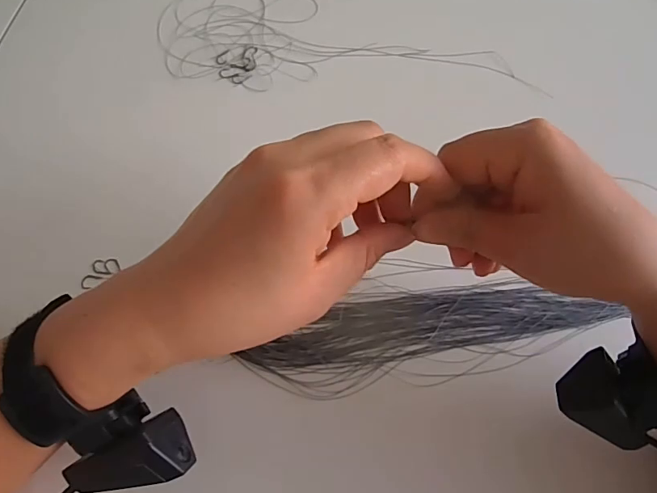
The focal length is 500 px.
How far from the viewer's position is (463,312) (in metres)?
0.29

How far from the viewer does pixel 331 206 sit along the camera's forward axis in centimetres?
16.4

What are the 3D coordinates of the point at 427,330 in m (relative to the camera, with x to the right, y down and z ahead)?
(0.059, 0.050, 0.287)

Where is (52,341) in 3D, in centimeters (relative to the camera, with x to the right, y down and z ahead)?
(-11.1, 4.1, 17.6)

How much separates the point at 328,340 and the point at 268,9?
0.885 ft

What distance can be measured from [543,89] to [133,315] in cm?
33.7

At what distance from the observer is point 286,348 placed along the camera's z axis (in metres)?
0.28

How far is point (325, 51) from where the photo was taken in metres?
0.36

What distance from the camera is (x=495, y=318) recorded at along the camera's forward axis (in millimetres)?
291

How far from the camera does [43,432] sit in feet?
0.57

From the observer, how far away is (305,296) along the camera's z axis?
0.18 metres

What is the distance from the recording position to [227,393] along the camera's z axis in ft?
0.90

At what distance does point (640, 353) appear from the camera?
0.21 metres

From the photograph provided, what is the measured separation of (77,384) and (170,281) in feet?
0.20

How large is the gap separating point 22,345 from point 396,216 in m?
0.17

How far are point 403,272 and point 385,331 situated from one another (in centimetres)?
3.9

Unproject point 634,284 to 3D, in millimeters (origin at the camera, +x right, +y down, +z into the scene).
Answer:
(119, 17, 165)

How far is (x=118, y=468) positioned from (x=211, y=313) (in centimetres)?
10.9
